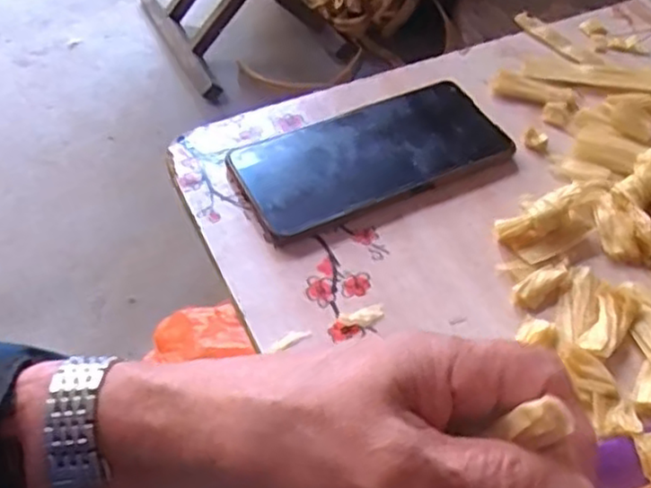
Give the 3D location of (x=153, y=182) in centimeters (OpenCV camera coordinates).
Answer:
(-25.6, -9.2, 102.8)

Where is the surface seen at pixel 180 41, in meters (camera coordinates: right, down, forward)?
(-0.253, -0.355, 1.204)

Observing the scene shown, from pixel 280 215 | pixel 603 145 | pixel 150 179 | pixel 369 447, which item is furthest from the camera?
pixel 150 179

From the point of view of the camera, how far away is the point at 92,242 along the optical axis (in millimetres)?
1000

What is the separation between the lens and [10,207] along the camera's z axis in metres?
1.006

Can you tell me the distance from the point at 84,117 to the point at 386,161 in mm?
855

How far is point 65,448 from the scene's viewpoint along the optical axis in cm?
22.1

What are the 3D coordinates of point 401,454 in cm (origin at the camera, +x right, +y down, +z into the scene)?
(2.2, 6.1, 20.0)

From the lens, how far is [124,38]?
125.8 cm

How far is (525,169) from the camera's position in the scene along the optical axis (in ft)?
1.411

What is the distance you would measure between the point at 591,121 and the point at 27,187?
2.807 ft

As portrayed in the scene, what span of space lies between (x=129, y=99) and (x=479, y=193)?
899 millimetres

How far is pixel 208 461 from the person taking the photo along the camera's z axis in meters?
0.215

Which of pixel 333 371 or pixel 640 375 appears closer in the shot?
pixel 333 371

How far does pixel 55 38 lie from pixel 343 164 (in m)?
1.025

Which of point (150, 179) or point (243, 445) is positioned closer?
point (243, 445)

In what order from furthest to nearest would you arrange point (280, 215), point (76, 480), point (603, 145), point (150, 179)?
point (150, 179) → point (603, 145) → point (280, 215) → point (76, 480)

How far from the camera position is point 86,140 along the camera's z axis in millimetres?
1101

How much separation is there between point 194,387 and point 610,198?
0.945ft

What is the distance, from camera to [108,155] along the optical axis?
3.534ft

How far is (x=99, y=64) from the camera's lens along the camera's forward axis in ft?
4.002

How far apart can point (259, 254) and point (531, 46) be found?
0.273 m

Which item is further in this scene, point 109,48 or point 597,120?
point 109,48
